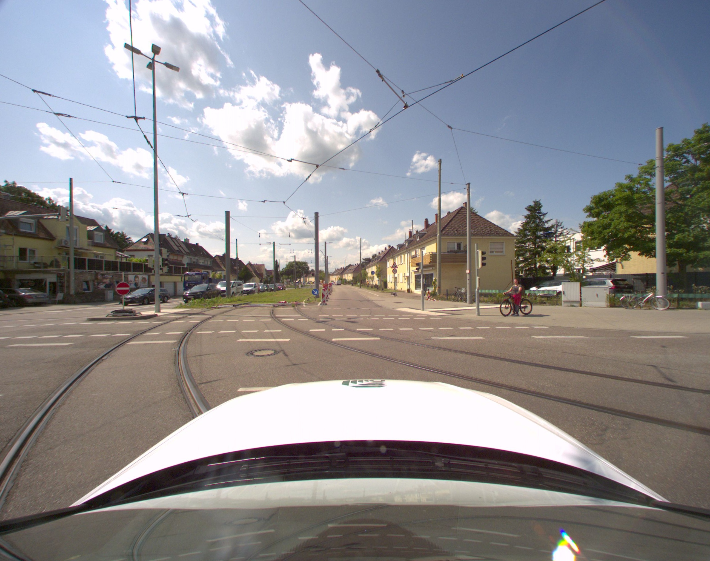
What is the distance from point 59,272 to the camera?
2374 cm

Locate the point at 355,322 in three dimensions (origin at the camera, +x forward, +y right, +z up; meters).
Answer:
(10.46, -0.16, -1.70)

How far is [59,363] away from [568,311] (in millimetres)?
18014

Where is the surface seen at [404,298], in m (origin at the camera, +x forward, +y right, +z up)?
(25.89, 4.37, -1.90)

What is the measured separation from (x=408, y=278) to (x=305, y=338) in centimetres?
3363

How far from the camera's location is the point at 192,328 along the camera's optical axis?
9.45m

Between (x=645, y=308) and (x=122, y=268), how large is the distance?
45.0 m

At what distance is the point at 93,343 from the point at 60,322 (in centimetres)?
688

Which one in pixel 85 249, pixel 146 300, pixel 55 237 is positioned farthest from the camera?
pixel 85 249

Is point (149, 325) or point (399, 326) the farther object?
point (149, 325)

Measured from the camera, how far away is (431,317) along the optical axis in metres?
12.4

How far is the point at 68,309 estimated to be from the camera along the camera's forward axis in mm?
18840

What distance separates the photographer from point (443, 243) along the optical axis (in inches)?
1104

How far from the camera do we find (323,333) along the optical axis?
800cm

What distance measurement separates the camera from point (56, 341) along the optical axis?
729 cm

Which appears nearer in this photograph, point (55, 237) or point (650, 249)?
point (650, 249)

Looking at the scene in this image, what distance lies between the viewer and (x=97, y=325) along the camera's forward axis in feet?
33.4

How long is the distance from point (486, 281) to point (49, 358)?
100.0ft

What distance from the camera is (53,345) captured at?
22.0ft

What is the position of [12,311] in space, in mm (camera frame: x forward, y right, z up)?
(17720, -23183, -2148)

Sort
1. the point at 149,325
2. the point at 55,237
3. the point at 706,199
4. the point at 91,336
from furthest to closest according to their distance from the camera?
the point at 55,237
the point at 706,199
the point at 149,325
the point at 91,336

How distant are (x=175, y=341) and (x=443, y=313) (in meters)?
11.3

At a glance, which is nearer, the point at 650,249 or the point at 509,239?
the point at 650,249
